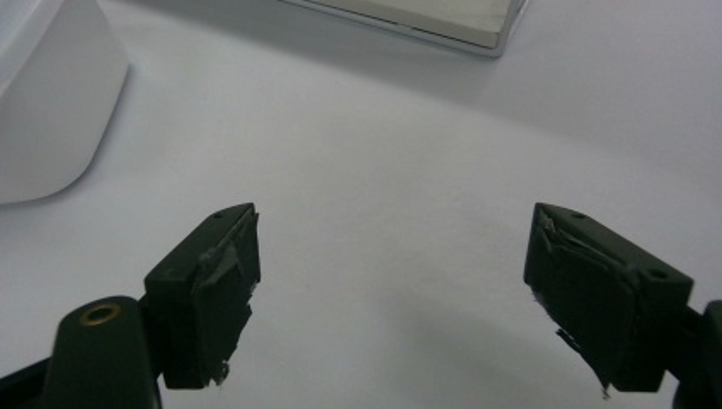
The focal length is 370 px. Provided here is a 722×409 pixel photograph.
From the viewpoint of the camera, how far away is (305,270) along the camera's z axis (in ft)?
0.518

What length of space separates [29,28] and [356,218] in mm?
159

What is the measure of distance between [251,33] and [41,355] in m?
0.205

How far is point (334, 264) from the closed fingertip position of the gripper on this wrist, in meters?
0.054

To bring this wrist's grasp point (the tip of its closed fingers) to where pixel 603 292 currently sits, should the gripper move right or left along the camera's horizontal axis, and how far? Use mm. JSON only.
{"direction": "right", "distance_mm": 37}

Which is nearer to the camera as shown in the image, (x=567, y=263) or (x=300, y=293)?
(x=567, y=263)

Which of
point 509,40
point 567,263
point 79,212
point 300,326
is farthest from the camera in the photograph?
point 509,40

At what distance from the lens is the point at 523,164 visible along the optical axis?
0.178 meters

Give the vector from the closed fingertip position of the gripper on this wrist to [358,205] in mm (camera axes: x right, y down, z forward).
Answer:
(-10, -6, 60)

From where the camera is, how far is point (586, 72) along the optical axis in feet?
0.674

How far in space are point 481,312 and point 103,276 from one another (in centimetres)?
16.1

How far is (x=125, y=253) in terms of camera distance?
166 millimetres

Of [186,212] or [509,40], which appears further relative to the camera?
[509,40]

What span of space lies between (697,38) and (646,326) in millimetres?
239

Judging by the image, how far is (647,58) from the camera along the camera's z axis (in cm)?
20.8

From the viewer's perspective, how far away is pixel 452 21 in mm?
209

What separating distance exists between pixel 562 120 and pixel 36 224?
26.5 cm

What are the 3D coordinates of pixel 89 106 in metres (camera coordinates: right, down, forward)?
(-0.141, -0.051, 0.190)

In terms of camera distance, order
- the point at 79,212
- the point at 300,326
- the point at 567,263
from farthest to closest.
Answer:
1. the point at 79,212
2. the point at 300,326
3. the point at 567,263

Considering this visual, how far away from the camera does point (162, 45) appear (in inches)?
9.50

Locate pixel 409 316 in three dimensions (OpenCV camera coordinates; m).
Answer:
(0.019, 0.044, 0.146)

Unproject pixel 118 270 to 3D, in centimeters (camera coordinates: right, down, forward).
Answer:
(-10.7, 2.9, 16.2)

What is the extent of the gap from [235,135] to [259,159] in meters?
0.022

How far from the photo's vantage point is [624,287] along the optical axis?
0.065 m

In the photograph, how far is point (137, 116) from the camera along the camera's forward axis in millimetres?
209

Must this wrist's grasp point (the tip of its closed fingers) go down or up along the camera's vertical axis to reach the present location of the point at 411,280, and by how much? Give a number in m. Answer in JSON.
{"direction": "down", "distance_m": 0.025}
